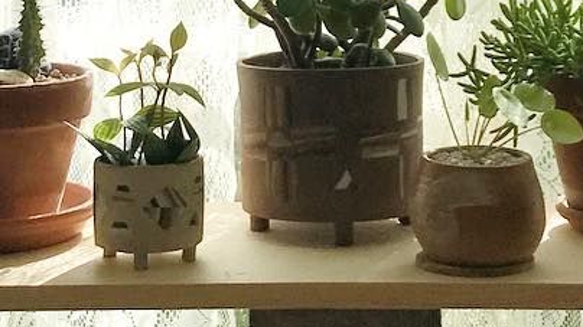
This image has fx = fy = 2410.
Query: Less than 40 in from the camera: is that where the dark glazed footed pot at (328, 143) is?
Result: no
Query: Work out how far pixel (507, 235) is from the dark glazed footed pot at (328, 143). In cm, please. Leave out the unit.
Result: 15.2
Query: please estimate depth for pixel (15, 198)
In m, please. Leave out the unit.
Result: 1.818
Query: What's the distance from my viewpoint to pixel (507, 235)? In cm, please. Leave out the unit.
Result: 175.1
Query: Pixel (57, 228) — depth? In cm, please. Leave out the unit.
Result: 183.5
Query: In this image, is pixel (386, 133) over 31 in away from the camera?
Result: yes
